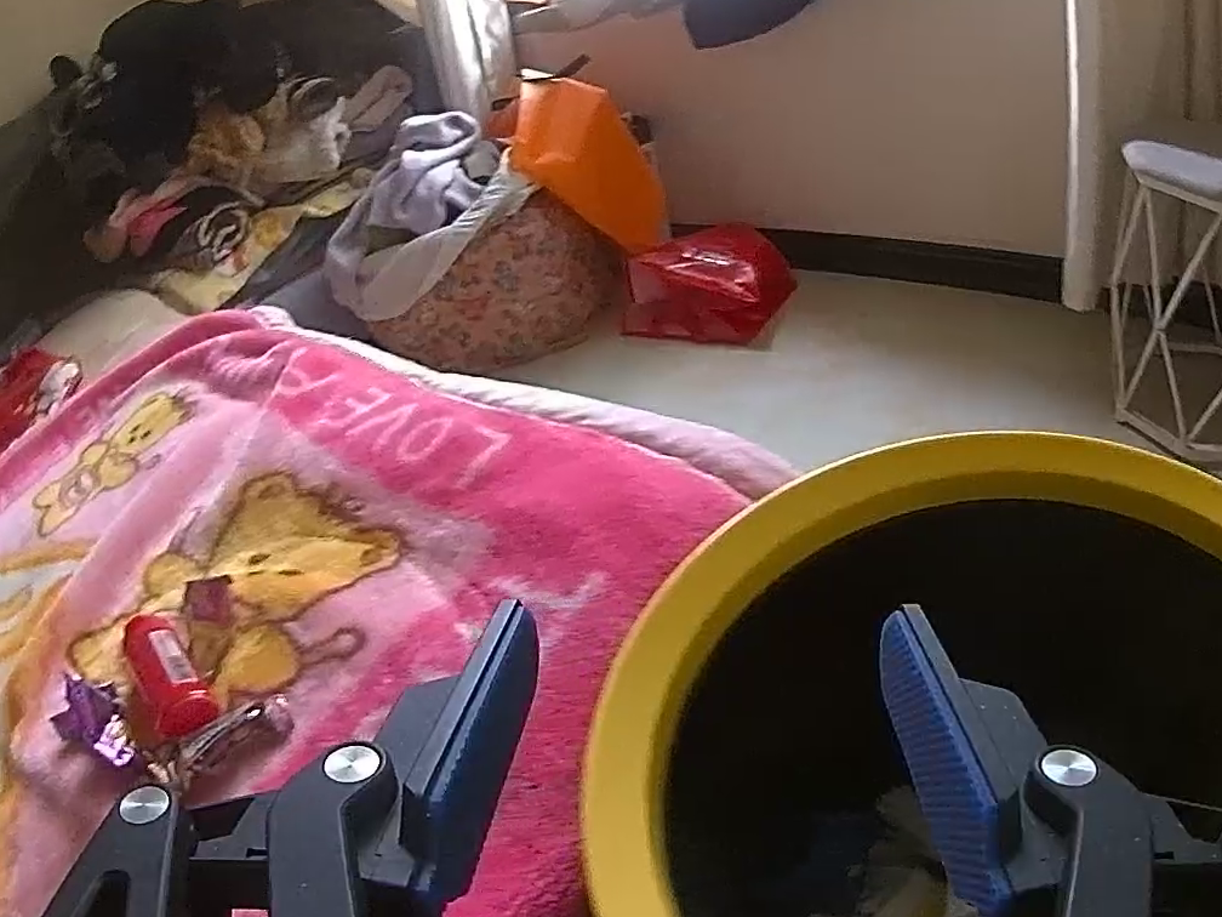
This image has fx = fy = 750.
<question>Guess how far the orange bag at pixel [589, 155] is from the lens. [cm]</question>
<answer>143.2 cm</answer>
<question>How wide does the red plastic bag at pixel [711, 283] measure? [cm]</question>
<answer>35.0 cm</answer>
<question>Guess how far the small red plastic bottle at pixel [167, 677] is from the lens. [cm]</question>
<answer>25.1 cm</answer>
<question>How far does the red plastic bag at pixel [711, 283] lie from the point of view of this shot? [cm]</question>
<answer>145.9 cm</answer>
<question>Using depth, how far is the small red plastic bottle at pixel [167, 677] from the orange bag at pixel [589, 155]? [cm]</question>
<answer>136.1 cm</answer>
